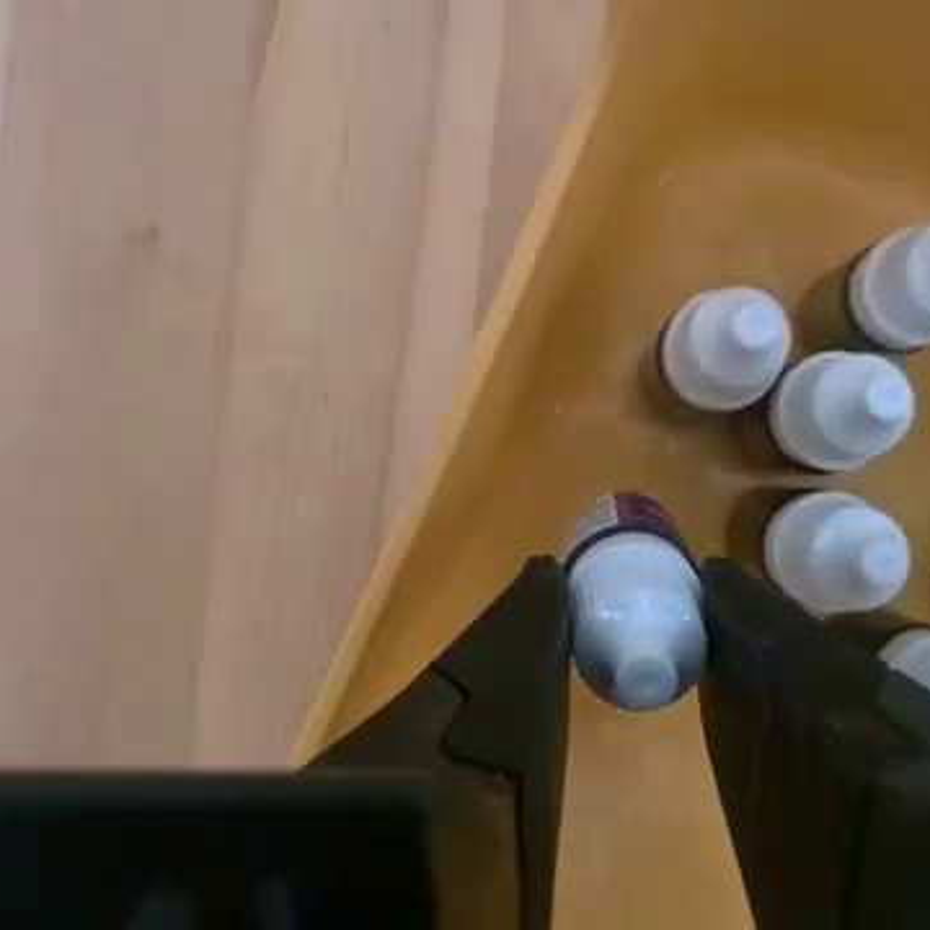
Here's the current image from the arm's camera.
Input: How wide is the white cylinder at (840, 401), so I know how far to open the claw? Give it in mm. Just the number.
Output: 19
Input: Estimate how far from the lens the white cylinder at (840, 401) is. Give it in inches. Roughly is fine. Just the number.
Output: 5
